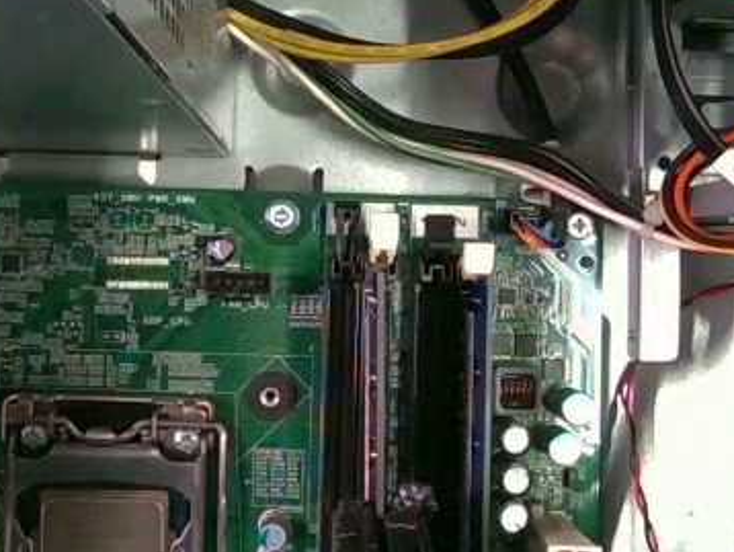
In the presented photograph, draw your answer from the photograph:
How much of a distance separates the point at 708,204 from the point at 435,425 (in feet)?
0.25

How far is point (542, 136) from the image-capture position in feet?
0.68

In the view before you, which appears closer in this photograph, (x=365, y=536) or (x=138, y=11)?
(x=138, y=11)

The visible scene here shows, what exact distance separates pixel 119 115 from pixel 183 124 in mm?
13

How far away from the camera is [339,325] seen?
18.2 centimetres

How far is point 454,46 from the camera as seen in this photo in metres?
0.16

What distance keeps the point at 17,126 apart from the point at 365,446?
0.327 feet

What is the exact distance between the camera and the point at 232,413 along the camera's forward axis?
197mm

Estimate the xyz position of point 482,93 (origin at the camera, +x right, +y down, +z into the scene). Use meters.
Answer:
(0.030, -0.047, 0.209)

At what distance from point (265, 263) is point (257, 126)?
0.04m

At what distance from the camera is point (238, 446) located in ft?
0.65

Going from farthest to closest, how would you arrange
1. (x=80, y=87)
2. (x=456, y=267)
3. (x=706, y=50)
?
(x=706, y=50), (x=456, y=267), (x=80, y=87)

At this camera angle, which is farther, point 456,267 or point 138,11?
point 456,267

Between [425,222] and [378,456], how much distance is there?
0.05m

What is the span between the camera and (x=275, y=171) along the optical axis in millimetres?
206

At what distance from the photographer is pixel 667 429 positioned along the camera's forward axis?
0.22 metres

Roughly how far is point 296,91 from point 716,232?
105 millimetres

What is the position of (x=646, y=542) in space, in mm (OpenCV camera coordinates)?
(71, 68, 215)

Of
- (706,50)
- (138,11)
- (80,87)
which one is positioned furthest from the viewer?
(706,50)

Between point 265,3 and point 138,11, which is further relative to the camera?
point 265,3

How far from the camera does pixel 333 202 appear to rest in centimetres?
19.3

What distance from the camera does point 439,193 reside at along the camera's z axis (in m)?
0.20

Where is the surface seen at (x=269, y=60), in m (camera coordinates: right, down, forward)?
(-0.025, -0.055, 0.205)
